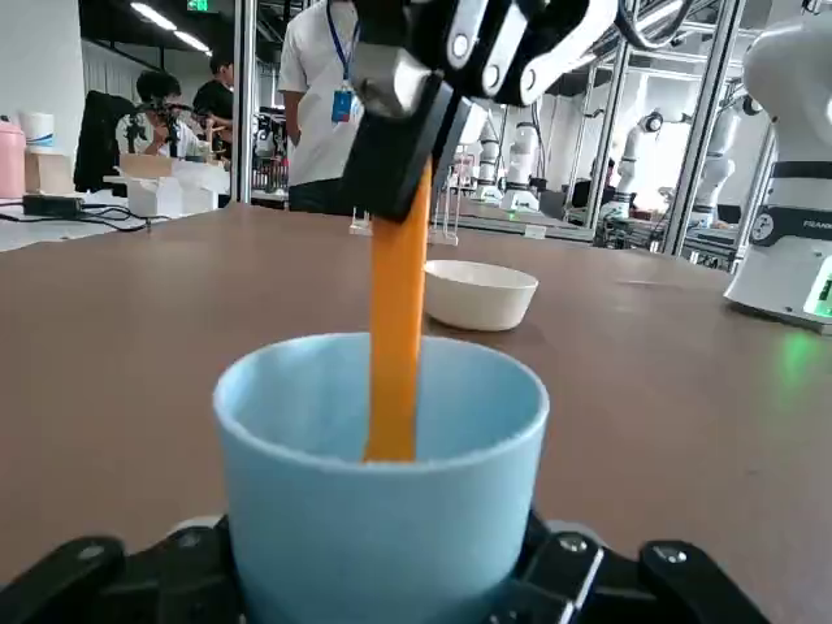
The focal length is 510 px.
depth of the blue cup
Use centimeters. 7.5
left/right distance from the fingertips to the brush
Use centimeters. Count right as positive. +0.4
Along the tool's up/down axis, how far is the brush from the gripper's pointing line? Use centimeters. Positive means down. -5.1
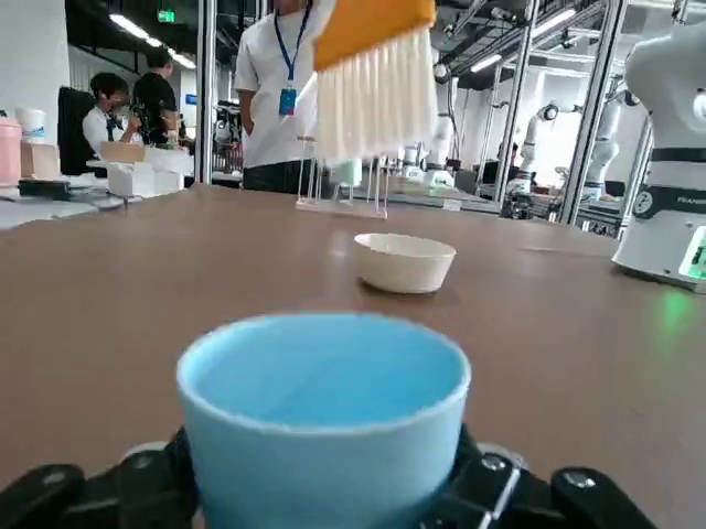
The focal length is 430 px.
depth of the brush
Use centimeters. 34.3
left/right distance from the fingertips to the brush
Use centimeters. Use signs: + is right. +2.1
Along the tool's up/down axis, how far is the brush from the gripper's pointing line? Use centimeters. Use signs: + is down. -18.1
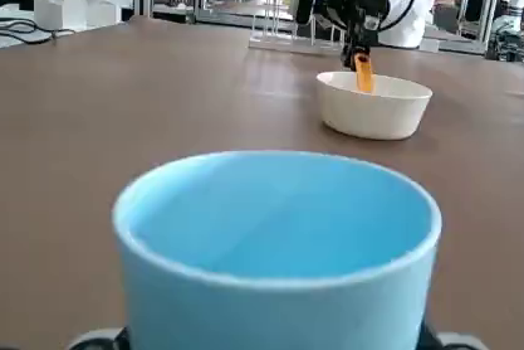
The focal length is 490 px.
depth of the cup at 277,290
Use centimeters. 7.4
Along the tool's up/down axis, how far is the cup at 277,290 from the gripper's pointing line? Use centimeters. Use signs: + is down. -3.8
